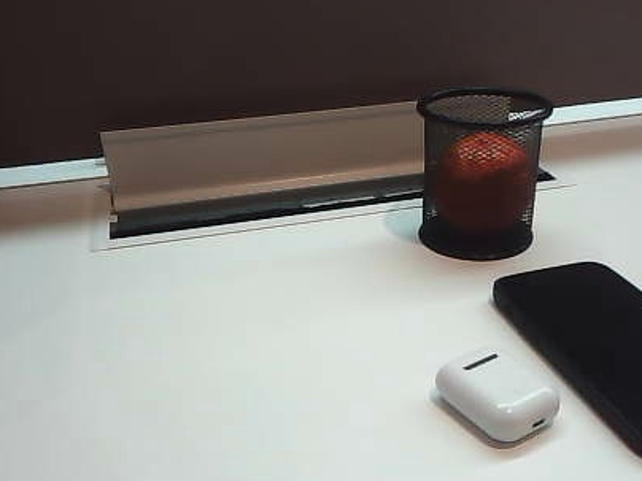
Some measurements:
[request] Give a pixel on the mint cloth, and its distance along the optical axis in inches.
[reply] I don't see any mint cloth in this image.
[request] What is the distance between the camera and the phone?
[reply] 14 inches.
